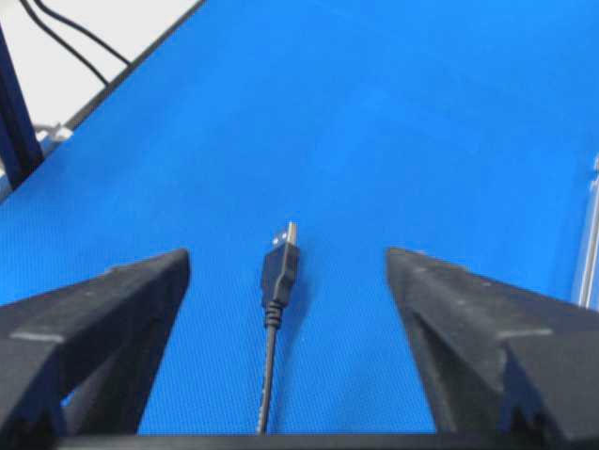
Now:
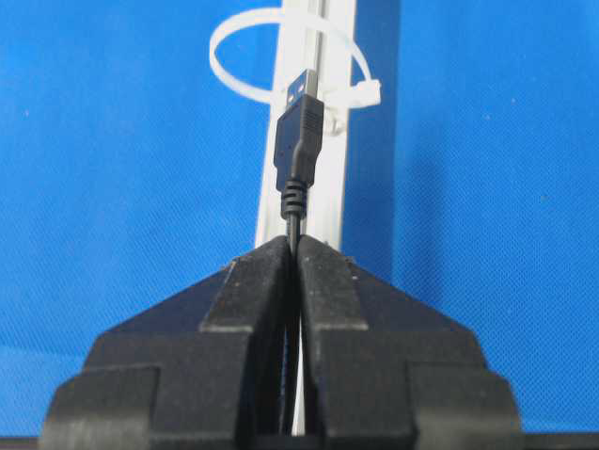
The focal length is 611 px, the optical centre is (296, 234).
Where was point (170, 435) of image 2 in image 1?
on the gripper
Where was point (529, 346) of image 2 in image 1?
out of view
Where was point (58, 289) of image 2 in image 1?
out of view
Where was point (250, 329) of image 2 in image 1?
on the gripper
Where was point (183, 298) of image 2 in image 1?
on the gripper
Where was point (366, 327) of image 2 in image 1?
on the gripper
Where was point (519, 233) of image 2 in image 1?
out of view
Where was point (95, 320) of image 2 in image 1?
out of view
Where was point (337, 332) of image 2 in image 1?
on the gripper
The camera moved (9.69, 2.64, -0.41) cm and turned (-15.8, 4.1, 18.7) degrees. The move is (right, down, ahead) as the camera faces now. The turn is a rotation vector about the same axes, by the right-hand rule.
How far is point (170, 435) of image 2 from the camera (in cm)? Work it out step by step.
Match in image 1: it moves with the camera, so can't triangulate
Estimated depth ~ 6.7 cm
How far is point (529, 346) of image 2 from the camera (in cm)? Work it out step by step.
Match in image 1: out of view, so can't triangulate
Estimated depth ~ 22.1 cm
